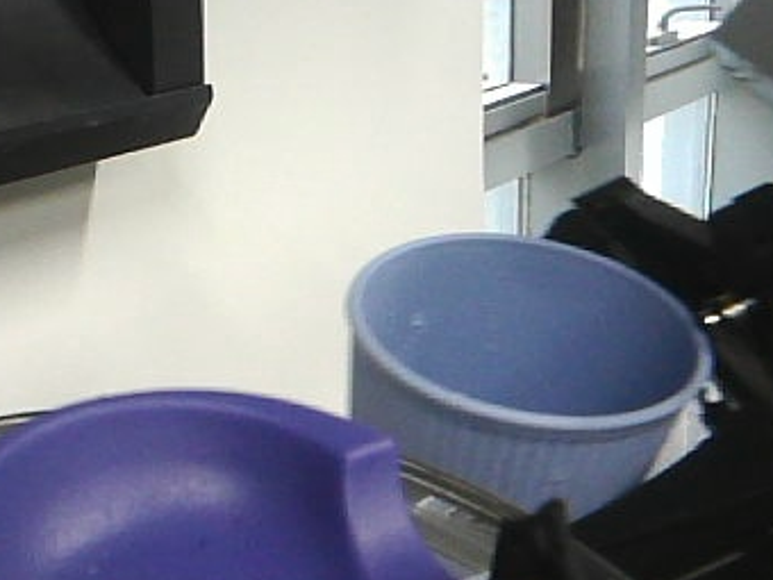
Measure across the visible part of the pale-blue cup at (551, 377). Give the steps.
Physical span ≈ 8.4 cm
Edge pixels: (350, 287), (671, 432)
Span in pixels = √((671 − 350)² + (432 − 287)²) = 352 px
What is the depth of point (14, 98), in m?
0.45
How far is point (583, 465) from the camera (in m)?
0.26
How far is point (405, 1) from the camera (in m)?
0.73
